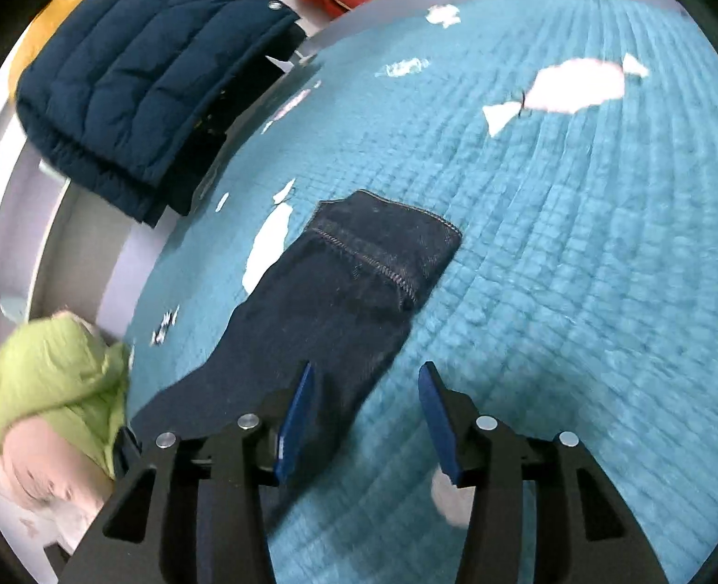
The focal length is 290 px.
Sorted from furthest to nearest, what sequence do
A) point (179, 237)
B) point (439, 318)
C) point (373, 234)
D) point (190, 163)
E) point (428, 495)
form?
point (179, 237) > point (190, 163) > point (373, 234) > point (439, 318) > point (428, 495)

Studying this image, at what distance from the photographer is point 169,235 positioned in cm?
73.1

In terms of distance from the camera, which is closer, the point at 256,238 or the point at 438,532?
the point at 438,532

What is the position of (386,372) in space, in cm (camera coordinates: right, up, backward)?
(1.2, -3.7, -12.6)

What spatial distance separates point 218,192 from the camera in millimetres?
498

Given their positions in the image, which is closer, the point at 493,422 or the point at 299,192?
the point at 493,422

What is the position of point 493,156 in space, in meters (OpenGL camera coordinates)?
(0.075, 0.076, -0.135)

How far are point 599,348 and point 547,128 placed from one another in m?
0.125

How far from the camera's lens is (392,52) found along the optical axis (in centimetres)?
29.9

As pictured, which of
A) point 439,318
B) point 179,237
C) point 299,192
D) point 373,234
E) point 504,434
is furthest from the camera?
point 179,237

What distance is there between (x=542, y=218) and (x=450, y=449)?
0.328 feet

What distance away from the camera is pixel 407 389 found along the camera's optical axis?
0.379 feet

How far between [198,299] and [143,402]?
0.250 metres

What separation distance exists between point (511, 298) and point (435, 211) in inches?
2.61

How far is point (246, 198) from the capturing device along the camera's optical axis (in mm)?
357

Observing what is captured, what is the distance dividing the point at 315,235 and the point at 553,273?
0.147 metres

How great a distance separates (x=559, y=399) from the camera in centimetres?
7.6

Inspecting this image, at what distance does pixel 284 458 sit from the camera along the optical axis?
2.61 inches

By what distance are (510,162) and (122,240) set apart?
0.953 meters

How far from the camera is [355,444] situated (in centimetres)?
11.8

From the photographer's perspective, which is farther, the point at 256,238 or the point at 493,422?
the point at 256,238

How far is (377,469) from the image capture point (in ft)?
0.349

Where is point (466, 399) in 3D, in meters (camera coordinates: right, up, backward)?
(0.035, -0.035, -0.085)
